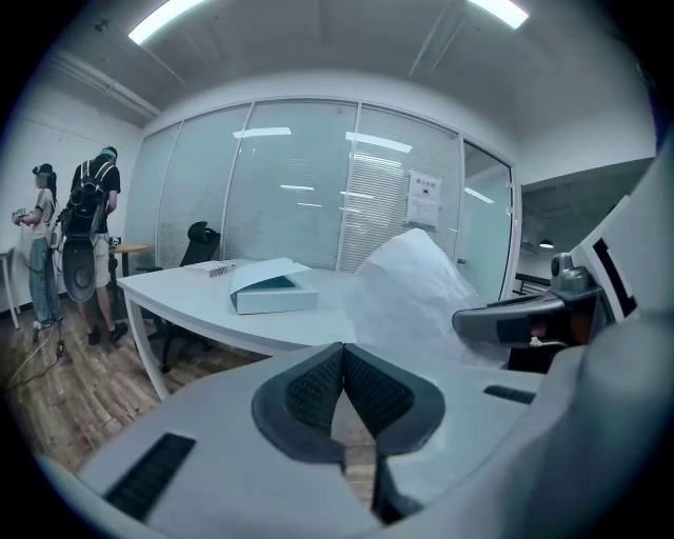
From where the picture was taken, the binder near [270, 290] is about 43.0 cm away.
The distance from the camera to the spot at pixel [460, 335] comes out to 12.8 cm.
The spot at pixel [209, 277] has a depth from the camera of 61.2 cm.
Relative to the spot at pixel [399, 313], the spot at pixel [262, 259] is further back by 111.2 cm.
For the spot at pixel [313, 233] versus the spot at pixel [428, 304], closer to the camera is the spot at pixel [428, 304].
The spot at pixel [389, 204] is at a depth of 126.4 cm.
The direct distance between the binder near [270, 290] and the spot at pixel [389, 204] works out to 119.2 cm.
